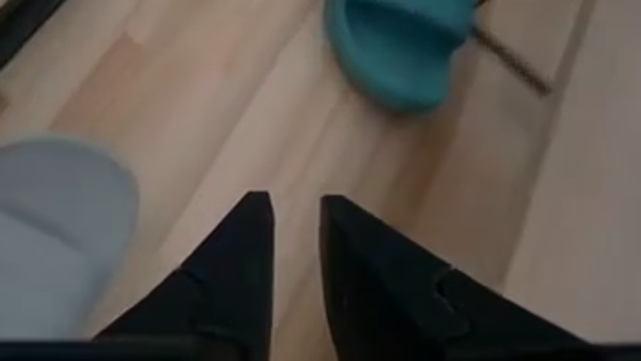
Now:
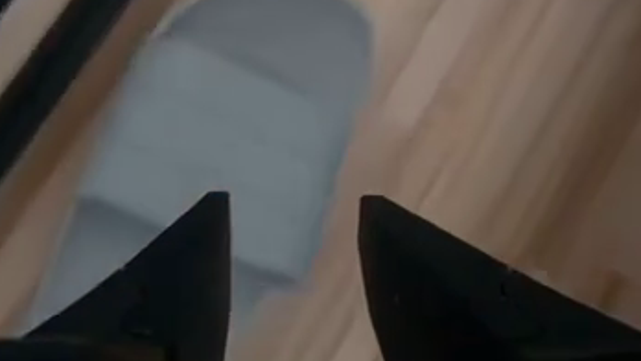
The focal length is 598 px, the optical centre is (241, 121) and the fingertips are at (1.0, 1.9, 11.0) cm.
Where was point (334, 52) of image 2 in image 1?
[98, 205]
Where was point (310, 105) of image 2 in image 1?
[70, 251]
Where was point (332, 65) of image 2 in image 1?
[99, 214]
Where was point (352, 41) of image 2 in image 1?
[120, 193]
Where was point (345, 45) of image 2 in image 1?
[109, 199]
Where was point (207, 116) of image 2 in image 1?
out of view
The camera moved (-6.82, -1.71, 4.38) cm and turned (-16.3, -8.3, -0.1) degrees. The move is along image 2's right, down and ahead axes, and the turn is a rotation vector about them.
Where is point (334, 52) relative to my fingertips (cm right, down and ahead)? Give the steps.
Same point in image 1: (98, 205)
Lens distortion: small
Without the rotation = (98, 205) rotated by (16.3, 8.3, 0.1) degrees = (188, 33)
Disparity in x = 188 - 334 = -146 px
Pixels from centre = 188 - 241 = -53 px
Depth = (focal length × move right - pixels from centre × move ahead) / disparity = (598 × (-6.82) - (-53) × 4.38) / (-146) = (-4078.36 - (-232.14)) / (-146) = -3846.22 / (-146) = 26.3 cm
Right of the camera = (x - centre x) × depth / focal length = (334 - 241) × 26.3 / 598 = 4.1 cm
Down from the camera = (y - centre y) × depth / focal length = (52 - 121) × 26.3 / 598 = -3.0 cm
From the fingertips = (right, down, depth) - fingertips = (4.1, -3.0, 26.3) - (1.0, 1.9, 11.0) = (3.1, -4.9, 15.3) cm
Between the fingers? no
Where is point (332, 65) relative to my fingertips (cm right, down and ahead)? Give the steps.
Same point in image 1: (99, 214)
Lens distortion: small
Without the rotation = (99, 214) rotated by (16.3, 8.3, 0.1) degrees = (189, 42)
Disparity in x = 189 - 332 = -143 px
Pixels from centre = 189 - 241 = -52 px
Depth = (focal length × move right - pixels from centre × move ahead) / disparity = (598 × (-6.82) - (-52) × 4.38) / (-143) = (-4078.36 - (-227.76)) / (-143) = -3850.6 / (-143) = 26.9 cm
Right of the camera = (x - centre x) × depth / focal length = (332 - 241) × 26.9 / 598 = 4.1 cm
Down from the camera = (y - centre y) × depth / focal length = (65 - 121) × 26.9 / 598 = -2.5 cm
From the fingertips = (right, down, depth) - fingertips = (4.1, -2.5, 26.9) - (1.0, 1.9, 11.0) = (3.1, -4.4, 15.9) cm
Between the fingers? no
